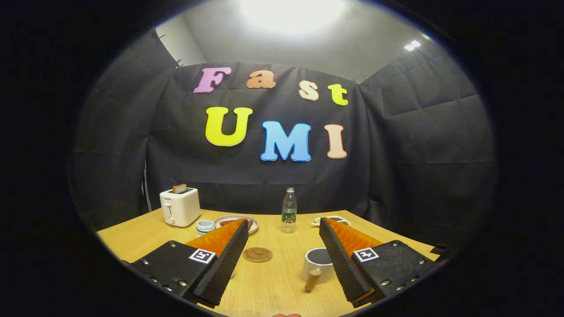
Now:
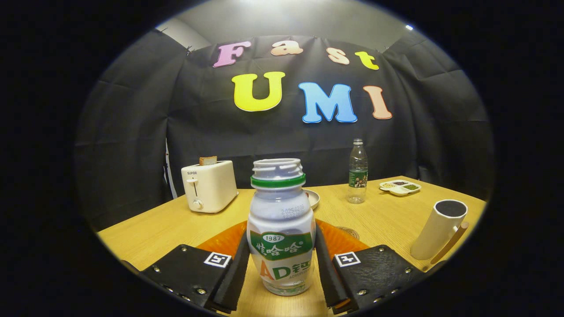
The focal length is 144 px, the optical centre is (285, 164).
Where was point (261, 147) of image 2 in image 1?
[223, 177]
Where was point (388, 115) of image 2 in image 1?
[343, 154]
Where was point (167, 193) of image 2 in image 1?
[143, 203]
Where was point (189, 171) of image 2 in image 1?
[166, 197]
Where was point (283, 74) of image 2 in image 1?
[250, 111]
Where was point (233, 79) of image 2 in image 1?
[208, 110]
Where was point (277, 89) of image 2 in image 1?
[243, 127]
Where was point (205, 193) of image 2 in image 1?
[176, 213]
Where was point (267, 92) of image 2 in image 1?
[234, 129]
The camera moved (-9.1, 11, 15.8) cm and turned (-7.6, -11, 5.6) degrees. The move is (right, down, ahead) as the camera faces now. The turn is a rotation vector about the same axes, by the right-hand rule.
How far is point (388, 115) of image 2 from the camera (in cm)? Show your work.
Same point in image 1: (343, 154)
Lens distortion: too large to triangulate
Depth by eye ≈ 75.8 cm
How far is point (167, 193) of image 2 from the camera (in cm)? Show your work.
Same point in image 1: (143, 203)
Lens distortion: too large to triangulate
Depth by eye ≈ 74.6 cm
